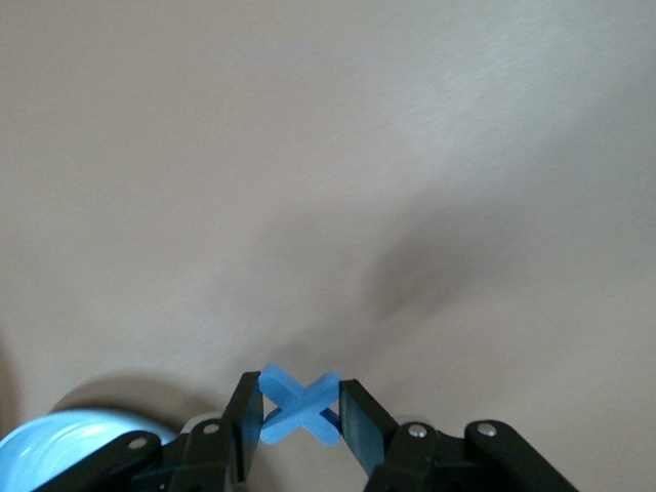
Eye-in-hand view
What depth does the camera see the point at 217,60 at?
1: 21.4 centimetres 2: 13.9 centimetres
1
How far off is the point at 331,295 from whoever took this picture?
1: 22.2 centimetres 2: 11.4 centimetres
1
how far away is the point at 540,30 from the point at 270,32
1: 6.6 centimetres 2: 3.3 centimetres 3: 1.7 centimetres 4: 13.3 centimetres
4
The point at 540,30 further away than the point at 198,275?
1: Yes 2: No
2
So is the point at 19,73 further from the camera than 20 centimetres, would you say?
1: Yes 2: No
1
